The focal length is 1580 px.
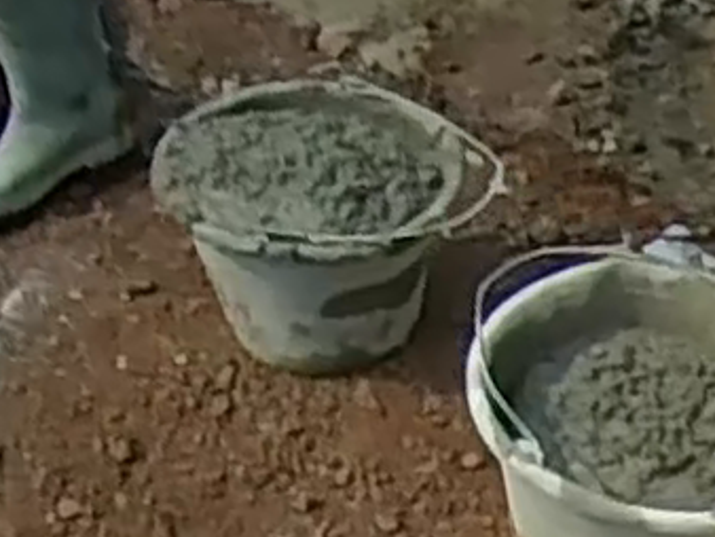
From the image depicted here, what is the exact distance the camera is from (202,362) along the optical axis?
1.711 meters

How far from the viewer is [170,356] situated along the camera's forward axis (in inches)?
68.43

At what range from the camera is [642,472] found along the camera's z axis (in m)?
1.344

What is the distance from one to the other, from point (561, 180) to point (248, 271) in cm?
53.6

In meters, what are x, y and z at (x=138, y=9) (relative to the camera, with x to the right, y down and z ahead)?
(-0.337, -0.400, 2.508)

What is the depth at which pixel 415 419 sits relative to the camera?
161.4 centimetres

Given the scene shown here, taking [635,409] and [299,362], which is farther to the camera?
[299,362]

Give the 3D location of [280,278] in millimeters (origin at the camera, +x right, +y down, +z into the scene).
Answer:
(-76, 10, 1569)

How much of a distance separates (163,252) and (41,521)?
441 mm

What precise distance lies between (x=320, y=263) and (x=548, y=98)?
36.17 inches

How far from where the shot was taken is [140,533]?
155.5 cm

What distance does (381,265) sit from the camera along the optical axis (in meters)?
1.560

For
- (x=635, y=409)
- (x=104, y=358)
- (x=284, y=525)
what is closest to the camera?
(x=635, y=409)

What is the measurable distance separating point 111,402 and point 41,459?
0.102 meters

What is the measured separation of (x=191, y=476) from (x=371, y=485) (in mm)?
185

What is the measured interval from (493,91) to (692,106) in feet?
1.037

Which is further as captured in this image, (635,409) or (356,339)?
(356,339)

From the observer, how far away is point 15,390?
68.20 inches

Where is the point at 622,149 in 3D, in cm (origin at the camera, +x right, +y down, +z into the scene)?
(39.8, -17.9, 235.8)

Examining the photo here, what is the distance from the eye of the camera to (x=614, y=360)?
144.7 cm

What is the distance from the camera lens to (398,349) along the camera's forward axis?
1671 mm

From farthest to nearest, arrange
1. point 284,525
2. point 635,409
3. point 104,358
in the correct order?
point 104,358 → point 284,525 → point 635,409
